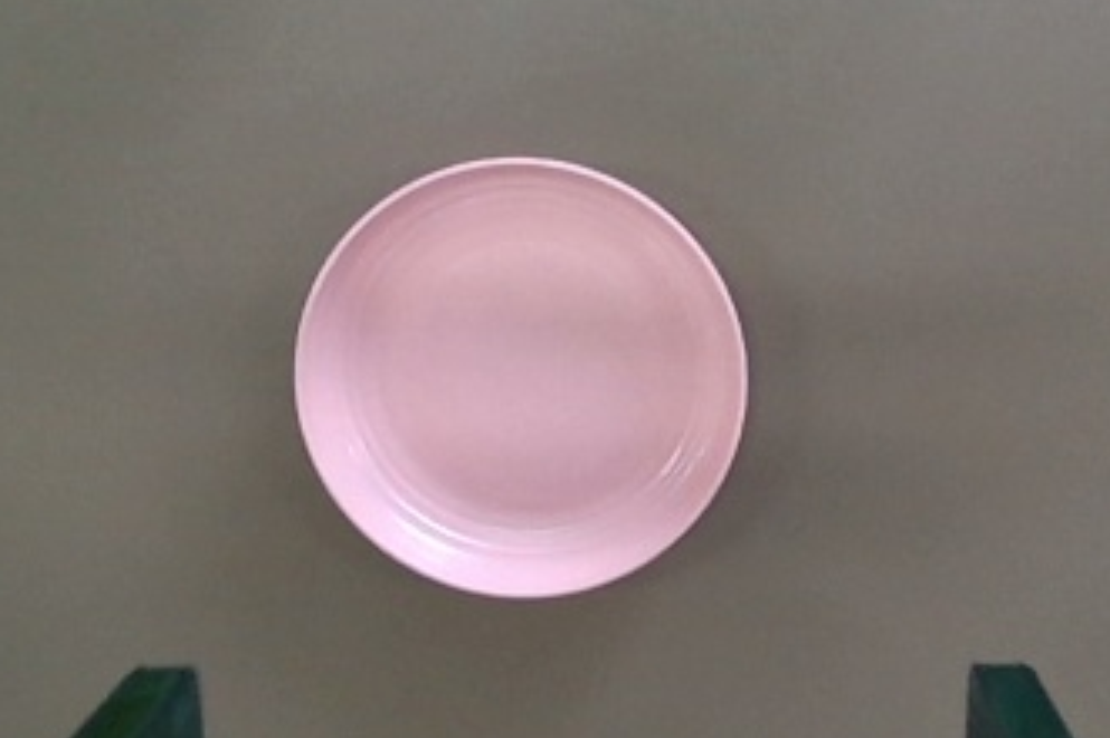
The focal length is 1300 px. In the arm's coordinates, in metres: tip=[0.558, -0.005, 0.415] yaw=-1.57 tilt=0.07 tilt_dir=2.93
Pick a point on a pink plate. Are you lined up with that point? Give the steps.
Pink plate: at (521, 370)
Where the gripper would land: (663, 190)
Error right in the picture ≈ -0.066 m
Error up in the picture ≈ -0.081 m
Picture right, in the arm's axes = (cos(yaw), sin(yaw)) = (cos(-1.57), sin(-1.57)) = (0.001, -1.000)
Picture up, in the arm's axes = (-sin(yaw), cos(yaw)) = (1.000, 0.001)
Move = error right · picture right + error up · picture up = -0.066 · (0.001, -1.000) + (-0.081) · (1.000, 0.001) = (-0.081, 0.066) m
Target = tip + move = (0.558, -0.005) + (-0.081, 0.066) = (0.477, 0.061) m
Distance to move = √((-0.081)² + 0.066²) = 0.104 m
Lined up (within 0.02 m)? 0.104 ≥ 0.02, so no
